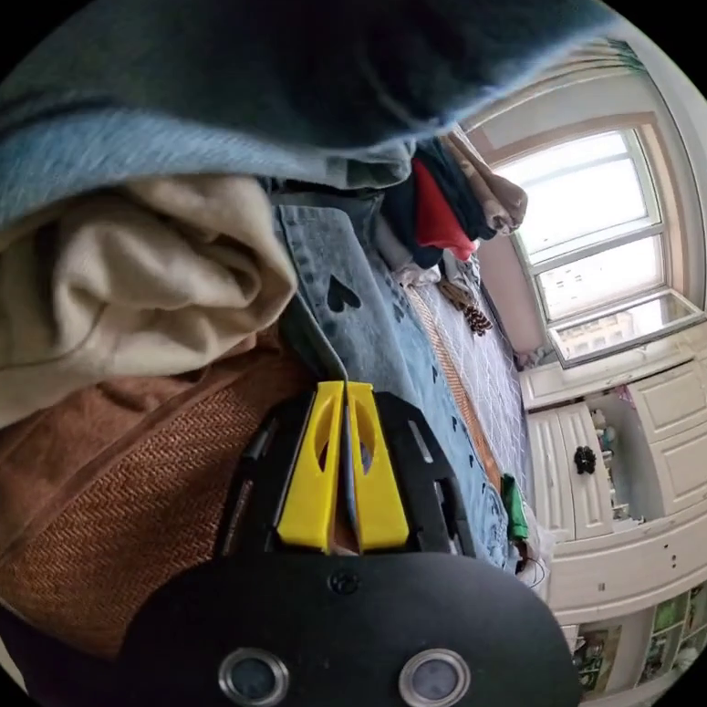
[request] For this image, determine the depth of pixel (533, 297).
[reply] It's 139 inches away.
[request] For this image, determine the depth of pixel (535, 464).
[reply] It's 107 inches away.
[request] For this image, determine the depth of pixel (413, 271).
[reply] It's 38 inches away.
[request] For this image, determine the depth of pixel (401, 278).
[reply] It's 37 inches away.
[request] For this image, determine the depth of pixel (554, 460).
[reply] It's 102 inches away.
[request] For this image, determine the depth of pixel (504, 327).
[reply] It's 161 inches away.
